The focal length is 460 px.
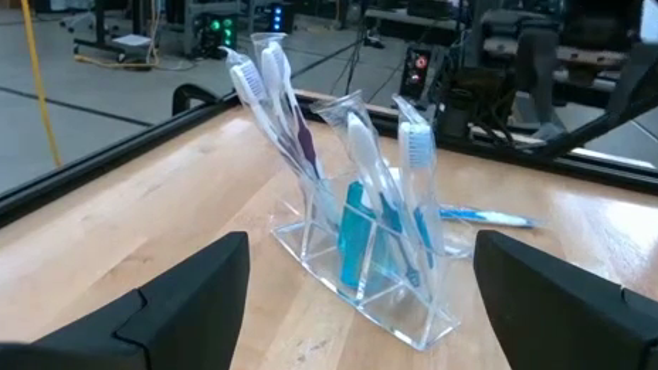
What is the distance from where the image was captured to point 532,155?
2.175ft

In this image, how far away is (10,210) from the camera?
0.392 m

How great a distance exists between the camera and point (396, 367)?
1.024 ft

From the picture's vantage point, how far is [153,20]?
11.284 feet

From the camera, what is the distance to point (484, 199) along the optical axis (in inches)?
21.88

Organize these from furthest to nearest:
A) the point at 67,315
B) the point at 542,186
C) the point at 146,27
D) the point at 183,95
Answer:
the point at 146,27 → the point at 183,95 → the point at 542,186 → the point at 67,315

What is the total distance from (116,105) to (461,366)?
2760mm

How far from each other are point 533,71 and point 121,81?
316.6 centimetres

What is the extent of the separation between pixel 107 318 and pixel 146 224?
37.5 centimetres

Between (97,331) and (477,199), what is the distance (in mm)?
534

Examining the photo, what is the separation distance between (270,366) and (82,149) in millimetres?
2168

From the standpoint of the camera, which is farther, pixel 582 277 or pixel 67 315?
pixel 67 315

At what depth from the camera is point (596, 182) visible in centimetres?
64.6

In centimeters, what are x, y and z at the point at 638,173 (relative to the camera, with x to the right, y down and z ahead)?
(44.0, -1.7, 65.9)

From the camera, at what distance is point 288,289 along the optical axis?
366 millimetres

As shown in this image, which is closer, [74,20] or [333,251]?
[333,251]

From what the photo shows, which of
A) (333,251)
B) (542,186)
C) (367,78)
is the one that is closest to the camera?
(333,251)

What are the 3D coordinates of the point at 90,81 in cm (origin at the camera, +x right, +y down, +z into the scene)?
(-158.8, -68.7, 296.6)

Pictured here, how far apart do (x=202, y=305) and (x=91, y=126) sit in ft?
8.625

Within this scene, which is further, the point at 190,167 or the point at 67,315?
the point at 190,167

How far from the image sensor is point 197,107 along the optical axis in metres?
0.674

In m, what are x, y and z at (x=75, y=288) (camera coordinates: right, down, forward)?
(-0.186, 0.076, 0.333)

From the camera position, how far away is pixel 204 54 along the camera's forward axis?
374.8 cm
